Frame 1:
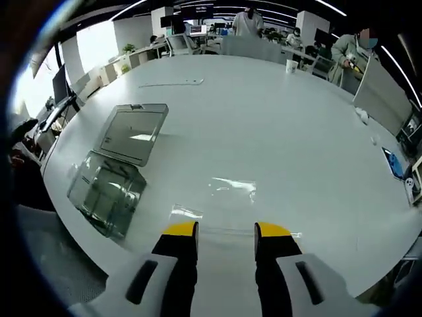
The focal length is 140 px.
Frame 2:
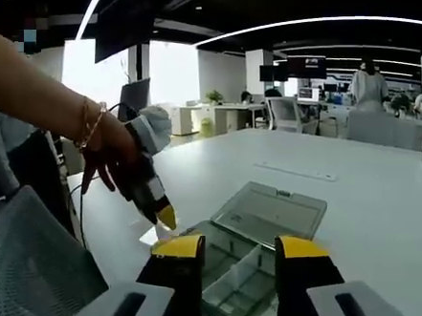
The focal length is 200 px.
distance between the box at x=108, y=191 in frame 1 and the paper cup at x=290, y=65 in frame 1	0.91 metres
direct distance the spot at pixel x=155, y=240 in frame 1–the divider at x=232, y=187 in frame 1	0.14 metres
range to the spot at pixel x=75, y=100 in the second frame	0.21 metres
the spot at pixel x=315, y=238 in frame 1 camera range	0.16 metres
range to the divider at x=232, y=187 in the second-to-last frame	0.21 metres
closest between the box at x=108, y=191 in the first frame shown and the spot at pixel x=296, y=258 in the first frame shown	the spot at pixel x=296, y=258 in the first frame shown
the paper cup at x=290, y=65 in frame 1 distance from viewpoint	0.57 metres
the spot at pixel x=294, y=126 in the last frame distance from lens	2.20 metres
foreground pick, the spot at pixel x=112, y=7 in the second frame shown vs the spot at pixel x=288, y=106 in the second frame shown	the spot at pixel x=112, y=7 in the second frame shown
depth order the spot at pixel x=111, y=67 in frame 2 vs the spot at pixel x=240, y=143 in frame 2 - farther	the spot at pixel x=111, y=67 in frame 2
